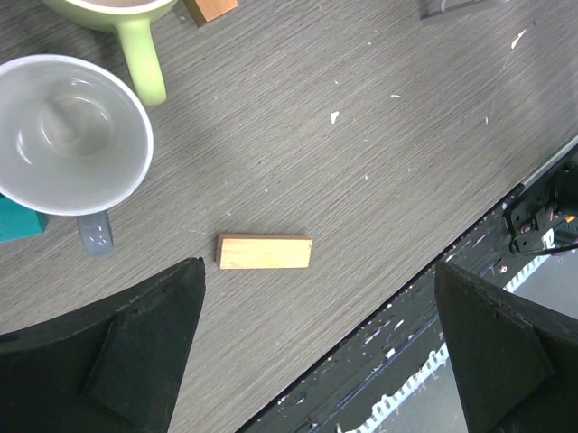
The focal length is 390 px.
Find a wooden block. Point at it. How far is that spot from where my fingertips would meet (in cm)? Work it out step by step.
Where the fingertips would meet: at (318, 265), depth ≈ 14.9 cm
Wooden block: at (247, 252), depth ≈ 29.9 cm
Forward = object depth − fingertip depth = 29.9 − 14.9 = 15.0 cm
Right of the fingertips ≈ -5.7 cm
Down from the fingertips ≈ 0.7 cm
Distance = √(forward² + right² + down²) = √(15.0² + (-5.7)² + 0.7²) = 16.1 cm
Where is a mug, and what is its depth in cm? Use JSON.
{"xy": [58, 128], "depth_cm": 23.5}
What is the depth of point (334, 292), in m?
0.368
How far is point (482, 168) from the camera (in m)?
0.424
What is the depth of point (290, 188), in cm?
32.0
